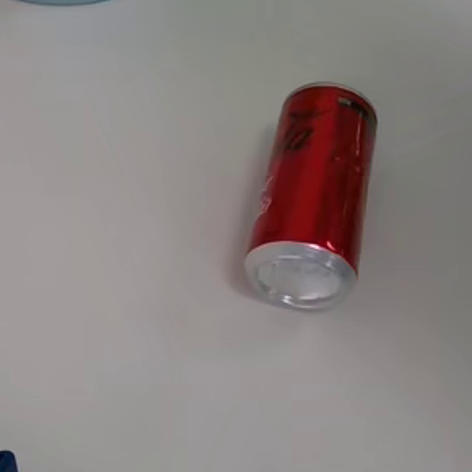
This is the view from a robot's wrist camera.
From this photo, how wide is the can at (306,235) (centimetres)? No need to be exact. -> It measures about 5 cm.
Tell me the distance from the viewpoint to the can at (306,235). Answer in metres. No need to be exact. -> That's 0.27 m.
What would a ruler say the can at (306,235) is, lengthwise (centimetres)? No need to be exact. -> It comes to about 11 cm.
